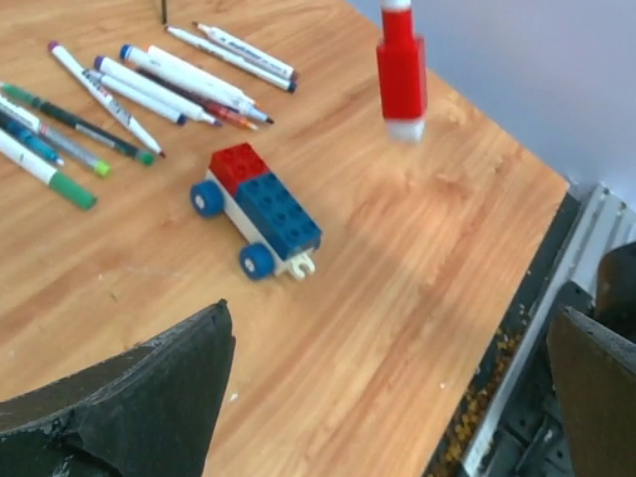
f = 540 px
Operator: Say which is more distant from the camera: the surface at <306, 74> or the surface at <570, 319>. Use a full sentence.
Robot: Depth comparison of the surface at <306, 74> and the surface at <570, 319>: the farther is the surface at <306, 74>.
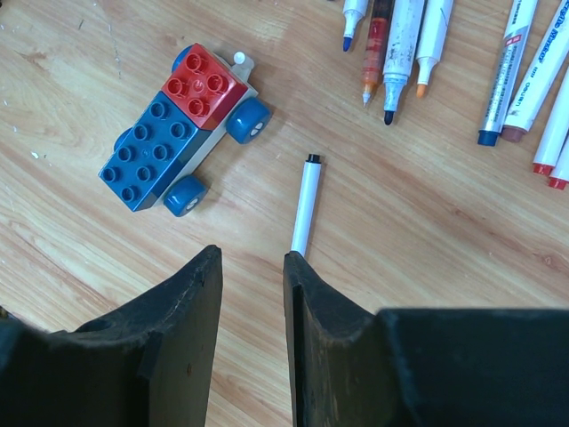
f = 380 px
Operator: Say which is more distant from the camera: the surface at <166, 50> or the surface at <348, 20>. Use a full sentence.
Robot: Depth comparison of the surface at <166, 50> and the surface at <348, 20>: the farther is the surface at <166, 50>.
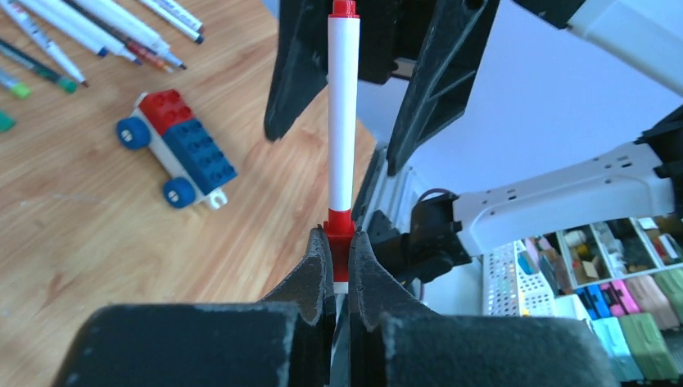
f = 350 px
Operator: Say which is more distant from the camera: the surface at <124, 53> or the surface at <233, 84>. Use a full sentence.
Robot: Depth comparison of the surface at <124, 53> and the surface at <233, 84>: the farther is the surface at <233, 84>.
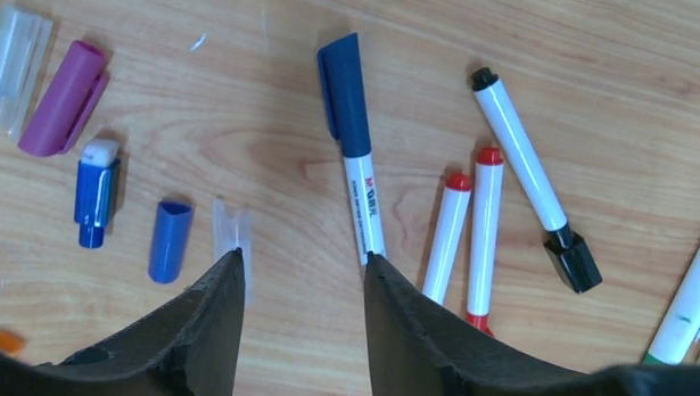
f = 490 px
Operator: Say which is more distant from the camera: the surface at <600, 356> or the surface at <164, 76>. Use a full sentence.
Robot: Depth comparison of the surface at <600, 356> and the surface at <164, 76>: the farther is the surface at <600, 356>.
